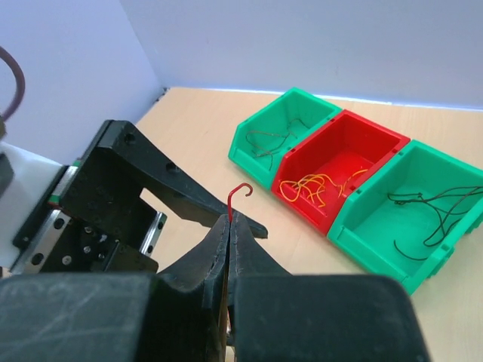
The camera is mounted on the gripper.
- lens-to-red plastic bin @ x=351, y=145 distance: 517 millimetres.
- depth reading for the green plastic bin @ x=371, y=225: 427 millimetres.
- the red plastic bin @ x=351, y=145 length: 180 millimetres.
